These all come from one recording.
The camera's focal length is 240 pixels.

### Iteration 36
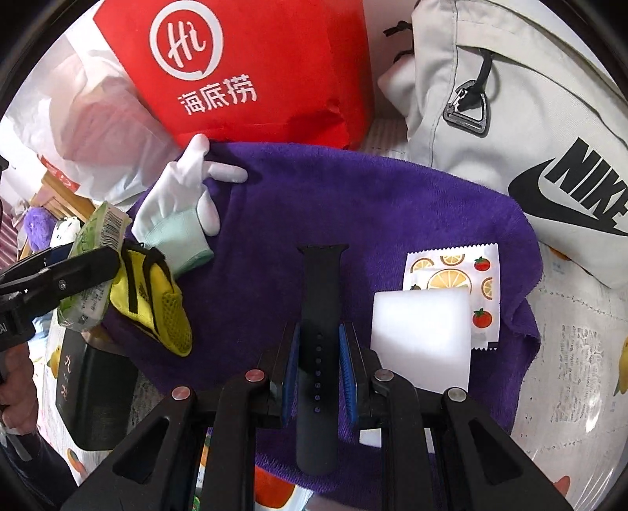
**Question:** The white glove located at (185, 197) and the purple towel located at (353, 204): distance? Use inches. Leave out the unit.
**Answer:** 5.8

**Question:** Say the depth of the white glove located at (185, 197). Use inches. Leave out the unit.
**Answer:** 7.3

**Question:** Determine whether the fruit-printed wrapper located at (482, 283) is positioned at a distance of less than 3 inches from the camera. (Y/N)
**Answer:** N.


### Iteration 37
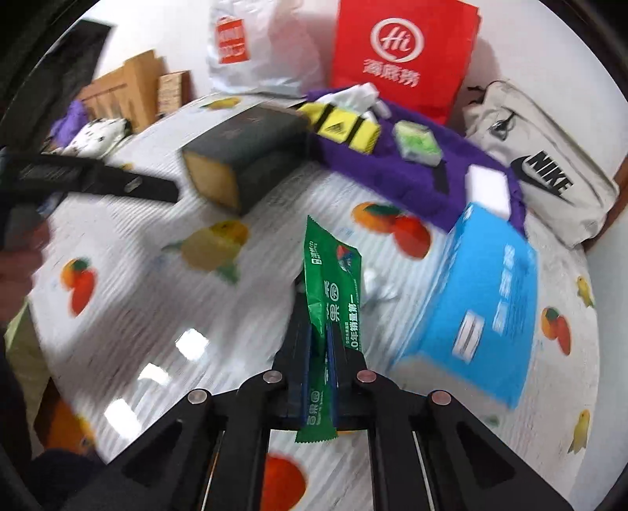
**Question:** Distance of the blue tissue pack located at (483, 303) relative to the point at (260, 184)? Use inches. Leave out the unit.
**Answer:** 8.0

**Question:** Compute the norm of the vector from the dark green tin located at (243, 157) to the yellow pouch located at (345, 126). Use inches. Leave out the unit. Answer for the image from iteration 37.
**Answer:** 6.3

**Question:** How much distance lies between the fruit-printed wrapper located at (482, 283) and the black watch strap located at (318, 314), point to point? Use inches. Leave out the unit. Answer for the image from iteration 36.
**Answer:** 3.8


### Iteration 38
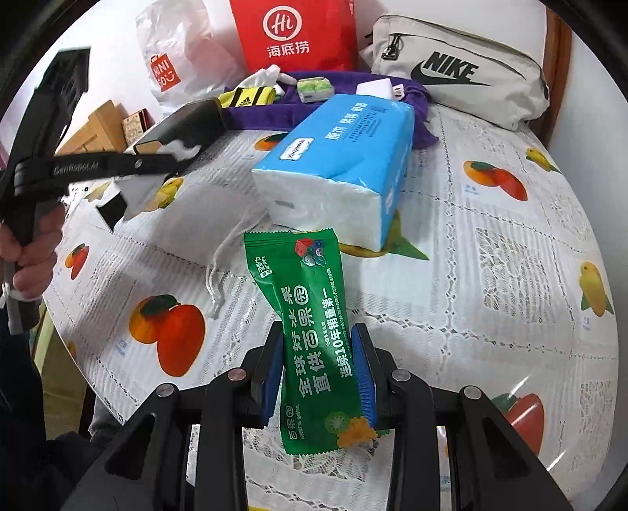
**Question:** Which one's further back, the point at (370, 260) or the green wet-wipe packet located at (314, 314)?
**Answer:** point at (370, 260)

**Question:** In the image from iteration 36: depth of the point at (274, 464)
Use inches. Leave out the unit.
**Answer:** 4.0

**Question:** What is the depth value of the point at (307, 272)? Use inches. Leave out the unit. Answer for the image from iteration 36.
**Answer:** 5.4

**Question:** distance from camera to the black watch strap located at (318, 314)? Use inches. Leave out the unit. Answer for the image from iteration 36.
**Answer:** 4.9

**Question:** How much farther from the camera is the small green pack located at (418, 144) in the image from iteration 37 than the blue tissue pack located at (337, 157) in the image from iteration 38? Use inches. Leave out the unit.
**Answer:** 5.2

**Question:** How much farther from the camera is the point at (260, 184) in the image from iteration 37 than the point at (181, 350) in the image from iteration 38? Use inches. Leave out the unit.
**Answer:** 2.7

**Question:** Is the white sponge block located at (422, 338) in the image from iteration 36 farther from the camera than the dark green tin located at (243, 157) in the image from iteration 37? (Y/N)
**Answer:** N.

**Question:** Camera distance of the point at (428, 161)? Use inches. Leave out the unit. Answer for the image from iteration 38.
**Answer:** 8.6

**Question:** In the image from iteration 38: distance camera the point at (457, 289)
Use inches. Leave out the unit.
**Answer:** 5.6

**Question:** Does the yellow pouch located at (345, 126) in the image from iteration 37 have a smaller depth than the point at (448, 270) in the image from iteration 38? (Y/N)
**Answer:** N.

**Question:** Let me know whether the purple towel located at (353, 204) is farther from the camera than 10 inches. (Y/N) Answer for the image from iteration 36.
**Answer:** N.

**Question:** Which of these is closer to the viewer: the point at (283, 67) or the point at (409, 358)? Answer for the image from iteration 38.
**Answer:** point at (409, 358)

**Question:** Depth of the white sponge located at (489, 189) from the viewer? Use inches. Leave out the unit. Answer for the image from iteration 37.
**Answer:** 8.7

